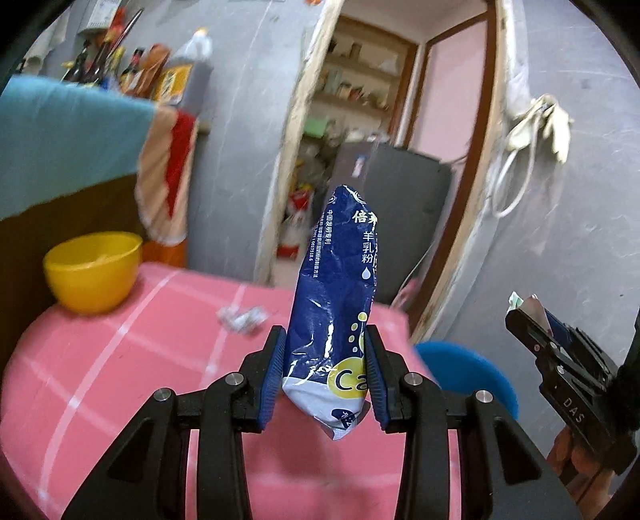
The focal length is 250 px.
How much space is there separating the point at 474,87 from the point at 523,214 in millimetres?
843

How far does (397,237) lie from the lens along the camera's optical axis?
1.19 m

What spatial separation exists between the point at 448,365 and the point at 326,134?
168.0 centimetres

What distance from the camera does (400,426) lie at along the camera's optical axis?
64 millimetres

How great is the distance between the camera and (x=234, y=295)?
32.1cm

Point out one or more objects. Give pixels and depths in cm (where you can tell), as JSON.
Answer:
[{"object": "yellow bowl", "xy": [93, 272]}, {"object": "pink tablecloth", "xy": [119, 379]}, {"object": "blue bin", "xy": [468, 372], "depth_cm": 43.9}, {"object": "crumpled blue powder sachet", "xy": [336, 280], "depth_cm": 13.1}]

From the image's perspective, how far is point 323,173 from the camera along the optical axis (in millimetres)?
1522

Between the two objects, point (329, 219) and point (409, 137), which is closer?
point (329, 219)

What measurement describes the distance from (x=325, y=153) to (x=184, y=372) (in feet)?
5.09

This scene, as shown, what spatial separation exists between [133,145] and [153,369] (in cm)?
30.1

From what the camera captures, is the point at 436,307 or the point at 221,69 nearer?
the point at 221,69

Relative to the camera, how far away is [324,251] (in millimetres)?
142

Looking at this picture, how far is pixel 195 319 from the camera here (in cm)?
25.2

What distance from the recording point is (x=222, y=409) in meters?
0.06

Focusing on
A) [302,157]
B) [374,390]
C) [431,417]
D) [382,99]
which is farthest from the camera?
[382,99]

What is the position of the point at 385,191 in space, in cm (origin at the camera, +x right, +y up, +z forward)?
(29.5, 36.3, 106.9)

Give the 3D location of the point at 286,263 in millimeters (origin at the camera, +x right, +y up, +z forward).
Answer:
(-234, 44, 1625)

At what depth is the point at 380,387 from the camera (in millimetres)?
79
